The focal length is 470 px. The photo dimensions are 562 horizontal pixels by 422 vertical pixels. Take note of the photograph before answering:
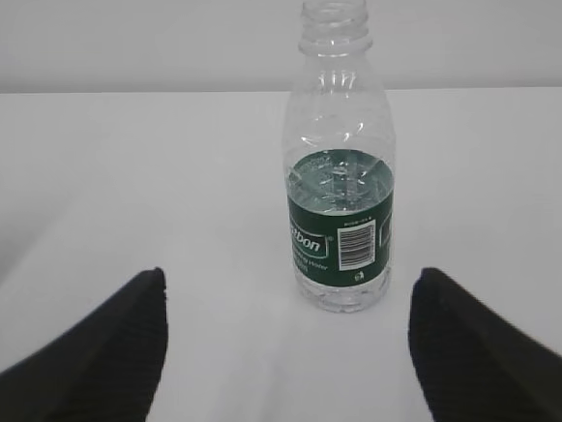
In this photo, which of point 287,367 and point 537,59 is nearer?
point 287,367

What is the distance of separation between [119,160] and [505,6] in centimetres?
40.7

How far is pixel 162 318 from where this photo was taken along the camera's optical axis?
4.58 inches

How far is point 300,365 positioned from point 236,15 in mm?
393

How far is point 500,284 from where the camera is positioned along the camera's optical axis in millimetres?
293

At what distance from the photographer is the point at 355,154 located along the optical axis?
23.2cm

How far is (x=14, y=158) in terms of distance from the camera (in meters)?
0.483

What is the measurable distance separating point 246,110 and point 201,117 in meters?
0.049

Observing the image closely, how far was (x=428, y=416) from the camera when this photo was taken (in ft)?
0.771

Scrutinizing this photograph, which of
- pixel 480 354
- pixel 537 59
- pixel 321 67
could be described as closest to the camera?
pixel 480 354

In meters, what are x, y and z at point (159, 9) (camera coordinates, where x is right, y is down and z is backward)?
(-0.136, -0.225, -0.525)

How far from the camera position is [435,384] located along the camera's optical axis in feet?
0.344

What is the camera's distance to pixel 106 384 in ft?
0.286

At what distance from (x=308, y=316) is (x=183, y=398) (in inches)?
3.25

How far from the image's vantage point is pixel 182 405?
0.840ft

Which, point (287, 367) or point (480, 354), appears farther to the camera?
point (287, 367)

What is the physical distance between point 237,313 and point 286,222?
0.293 feet

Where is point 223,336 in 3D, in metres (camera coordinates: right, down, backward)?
(-0.034, 0.074, -0.287)

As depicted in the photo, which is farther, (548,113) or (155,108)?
(155,108)

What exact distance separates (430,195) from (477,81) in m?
0.224

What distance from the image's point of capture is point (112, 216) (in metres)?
0.392

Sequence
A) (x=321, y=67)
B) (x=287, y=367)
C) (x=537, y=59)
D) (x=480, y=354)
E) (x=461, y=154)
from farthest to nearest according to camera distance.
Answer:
(x=537, y=59), (x=461, y=154), (x=287, y=367), (x=321, y=67), (x=480, y=354)

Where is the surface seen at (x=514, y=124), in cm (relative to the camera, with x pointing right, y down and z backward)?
(21.7, -8.1, -43.8)
